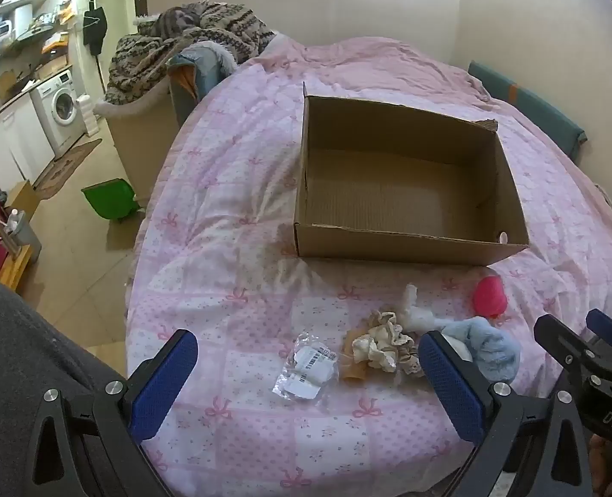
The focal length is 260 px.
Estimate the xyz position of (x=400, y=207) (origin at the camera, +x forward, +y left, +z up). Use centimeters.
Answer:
(35.6, -13.3, 5.9)

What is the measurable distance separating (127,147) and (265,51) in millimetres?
633

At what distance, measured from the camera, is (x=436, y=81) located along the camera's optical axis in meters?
1.042

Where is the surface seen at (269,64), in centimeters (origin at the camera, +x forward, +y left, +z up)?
(81.4, 13.9, 69.2)

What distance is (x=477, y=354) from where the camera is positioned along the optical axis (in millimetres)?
177

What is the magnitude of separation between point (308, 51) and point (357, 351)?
1602mm

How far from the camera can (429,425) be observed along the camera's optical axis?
0.175 metres

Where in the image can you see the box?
(404, 228)

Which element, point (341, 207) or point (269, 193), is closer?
point (341, 207)

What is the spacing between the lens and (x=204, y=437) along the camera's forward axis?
0.571 feet

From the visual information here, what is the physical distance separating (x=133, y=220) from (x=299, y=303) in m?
1.100

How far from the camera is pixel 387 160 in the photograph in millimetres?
384

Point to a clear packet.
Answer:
(309,367)

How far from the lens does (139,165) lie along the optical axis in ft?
2.659

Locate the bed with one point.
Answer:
[234, 237]

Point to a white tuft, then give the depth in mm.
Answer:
[411,312], 248 mm

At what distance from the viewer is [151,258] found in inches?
12.34

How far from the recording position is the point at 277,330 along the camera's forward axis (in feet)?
0.844

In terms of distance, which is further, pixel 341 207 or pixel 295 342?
pixel 341 207

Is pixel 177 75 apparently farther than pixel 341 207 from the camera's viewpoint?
Yes

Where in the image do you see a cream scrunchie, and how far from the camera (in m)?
[381,346], 0.217 m
